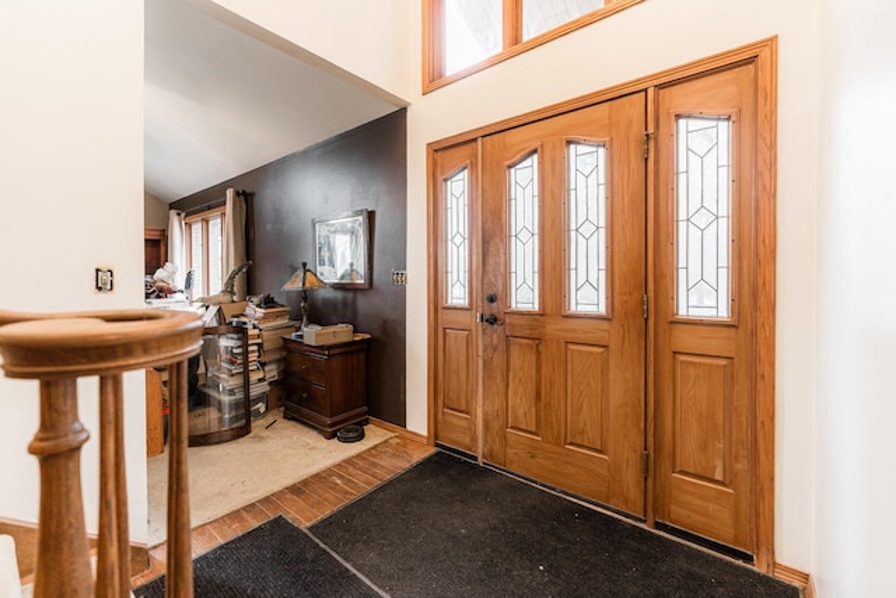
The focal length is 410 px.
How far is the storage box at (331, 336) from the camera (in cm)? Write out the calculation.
Endpoints: (302, 335), (354, 334)
Actual size ~ 38.7 cm
Size in pixels = sqrt((354 - 302)**2 + (335 - 334)**2) = 52 px
Distance from the camera = focal length * actual size / size in pixels = 410 * 38.7 / 52 = 305.1 cm
